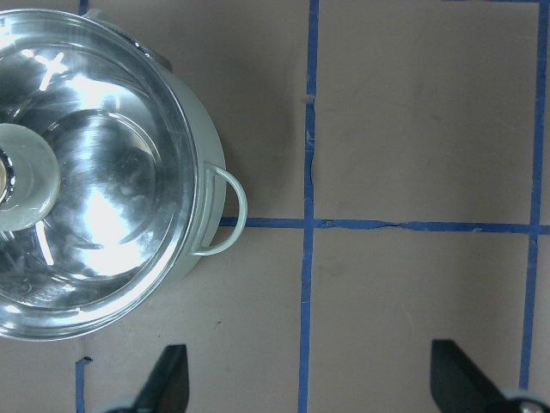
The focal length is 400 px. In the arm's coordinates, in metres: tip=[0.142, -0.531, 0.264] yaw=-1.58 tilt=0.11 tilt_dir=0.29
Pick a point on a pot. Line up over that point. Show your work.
Pot: at (115, 178)
Going straight down, the gripper lands at: (297, 264)
Offset right in the picture ≈ -0.167 m
Offset up in the picture ≈ 0.087 m
Picture right, in the arm's axes = (cos(yaw), sin(yaw)) = (cos(-1.58), sin(-1.58)) = (-0.009, -1.000)
Picture up, in the arm's axes = (-sin(yaw), cos(yaw)) = (1.000, -0.009)
Move = offset right × picture right + offset up × picture up = -0.167 × (-0.009, -1.000) + 0.087 × (1.000, -0.009) = (0.089, 0.166) m
New position = tip + move = (0.142, -0.531) + (0.089, 0.166) = (0.231, -0.365) m
Distance to move = √(0.089² + 0.166²) = 0.188 m
Lined up to begin with (within 0.02 m)? 0.188 ≥ 0.02, so no
